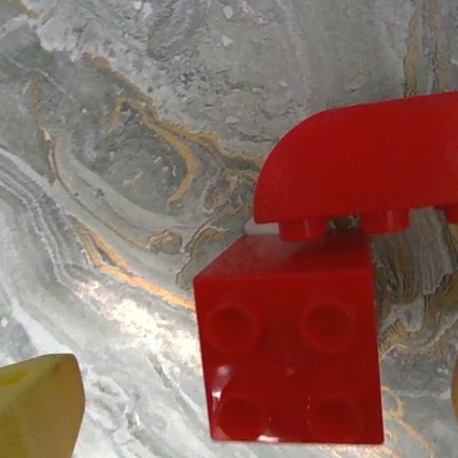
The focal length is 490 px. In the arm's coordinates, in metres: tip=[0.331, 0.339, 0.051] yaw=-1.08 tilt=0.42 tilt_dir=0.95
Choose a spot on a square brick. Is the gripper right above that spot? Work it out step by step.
Square brick: pixel (293, 353)
Where the gripper would land: (269, 375)
Error right in the image ~ 0.006 m
Error up in the image ~ 0.008 m
Image right, in the arm's axes = (cos(yaw), sin(yaw)) = (cos(-1.08), sin(-1.08)) = (0.471, -0.882)
Image up, in the arm's axes = (-sin(yaw), cos(yaw)) = (0.882, 0.471)
Move = error right * image right + error up * image up = 0.006 * (0.471, -0.882) + 0.008 * (0.882, 0.471) = (0.010, -0.002) m
Target = tip + move = (0.331, 0.339) + (0.010, -0.002) = (0.341, 0.337) m
Length of the move = sqrt(0.010**2 + (-0.002)**2) = 0.010 m
Lined up (within 0.02 m)? 0.010 < 0.02, so yes
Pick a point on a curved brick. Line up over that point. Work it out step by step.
Curved brick: pixel (442, 154)
Where the gripper would land: (269, 375)
Error right in the image ~ 0.032 m
Error up in the image ~ 0.042 m
Image right, in the arm's axes = (cos(yaw), sin(yaw)) = (cos(-1.08), sin(-1.08)) = (0.471, -0.882)
Image up, in the arm's axes = (-sin(yaw), cos(yaw)) = (0.882, 0.471)
Move = error right * image right + error up * image up = 0.032 * (0.471, -0.882) + 0.042 * (0.882, 0.471) = (0.052, -0.008) m
Target = tip + move = (0.331, 0.339) + (0.052, -0.008) = (0.383, 0.331) m
Length of the move = sqrt(0.052**2 + (-0.008)**2) = 0.053 m
Lined up before moving (within 0.02 m)? 0.053 >= 0.02, so no
